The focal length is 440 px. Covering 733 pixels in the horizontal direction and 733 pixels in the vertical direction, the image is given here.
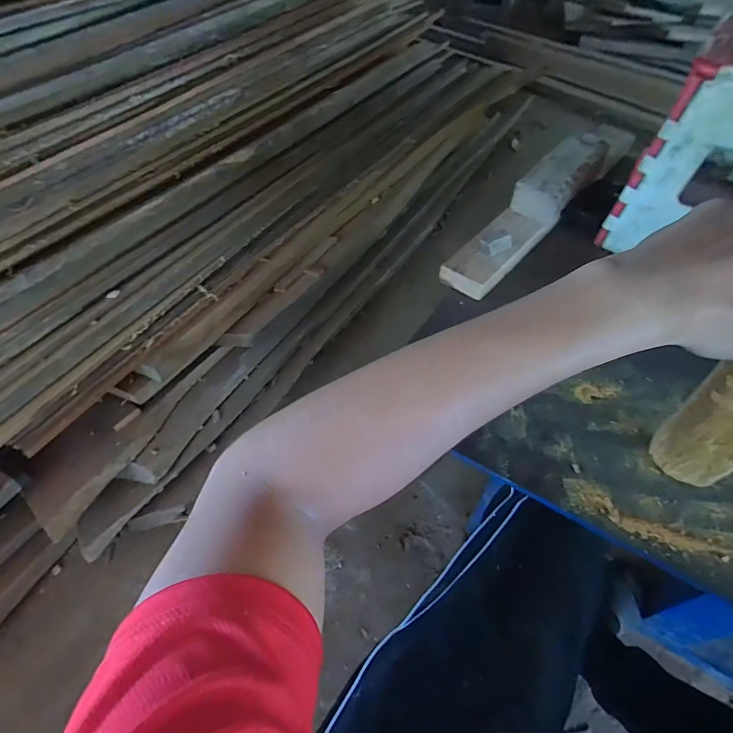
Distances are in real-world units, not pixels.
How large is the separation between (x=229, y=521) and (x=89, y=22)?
1.27 m

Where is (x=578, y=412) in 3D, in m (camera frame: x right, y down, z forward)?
(0.203, 0.044, 0.425)

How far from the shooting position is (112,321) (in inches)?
40.20

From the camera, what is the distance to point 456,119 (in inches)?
74.82

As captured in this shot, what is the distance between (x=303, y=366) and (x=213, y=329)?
0.27m

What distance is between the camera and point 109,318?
102.6cm

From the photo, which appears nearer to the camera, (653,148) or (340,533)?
(653,148)

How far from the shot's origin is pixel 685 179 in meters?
0.47

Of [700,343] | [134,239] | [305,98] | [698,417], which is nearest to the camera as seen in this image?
[700,343]

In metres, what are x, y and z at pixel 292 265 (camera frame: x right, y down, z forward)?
(-0.225, -0.308, 1.349)

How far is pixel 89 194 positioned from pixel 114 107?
218mm

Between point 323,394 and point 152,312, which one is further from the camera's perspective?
point 152,312

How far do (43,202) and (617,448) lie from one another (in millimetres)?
1177

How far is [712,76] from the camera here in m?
0.42

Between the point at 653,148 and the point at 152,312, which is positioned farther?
the point at 152,312

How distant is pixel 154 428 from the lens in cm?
107.9

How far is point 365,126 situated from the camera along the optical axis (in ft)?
4.93

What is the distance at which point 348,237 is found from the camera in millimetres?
1445

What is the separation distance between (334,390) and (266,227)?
44.02 inches

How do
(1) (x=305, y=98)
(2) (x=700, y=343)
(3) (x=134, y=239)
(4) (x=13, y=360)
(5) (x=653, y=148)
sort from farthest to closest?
1. (1) (x=305, y=98)
2. (3) (x=134, y=239)
3. (4) (x=13, y=360)
4. (5) (x=653, y=148)
5. (2) (x=700, y=343)

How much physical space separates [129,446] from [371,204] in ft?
3.43

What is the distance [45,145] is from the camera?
3.141 ft

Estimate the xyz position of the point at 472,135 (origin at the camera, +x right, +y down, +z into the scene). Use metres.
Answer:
(0.450, -0.978, 1.869)
